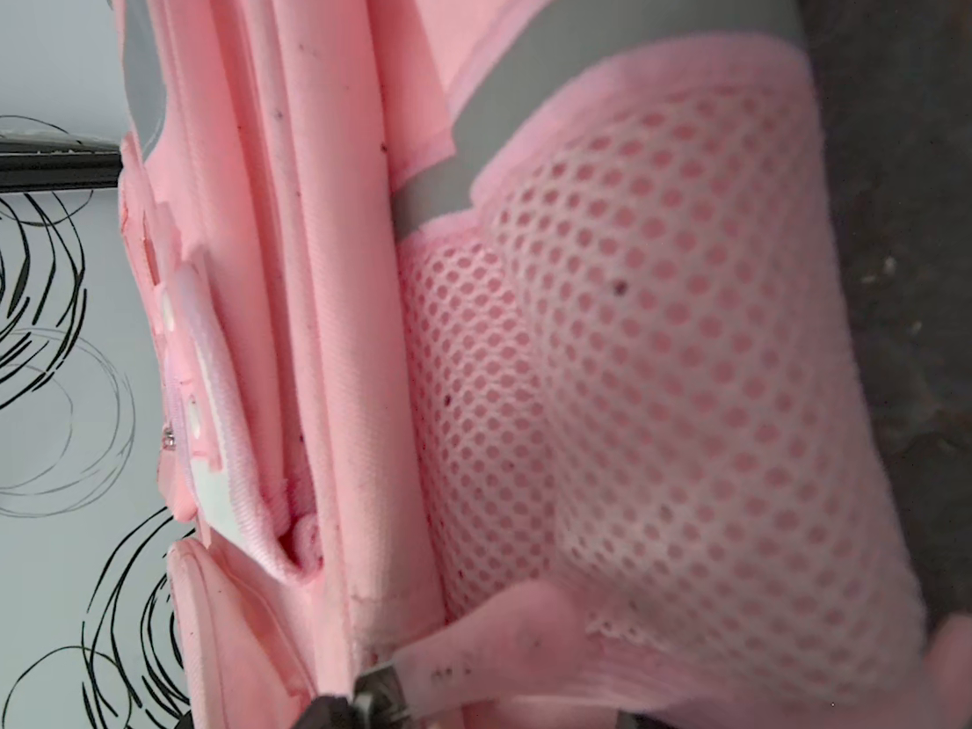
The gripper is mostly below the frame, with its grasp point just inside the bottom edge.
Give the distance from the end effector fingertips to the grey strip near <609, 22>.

0.09 metres

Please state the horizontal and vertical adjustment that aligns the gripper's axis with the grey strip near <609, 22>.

right 0.01 metres / up 0.09 metres

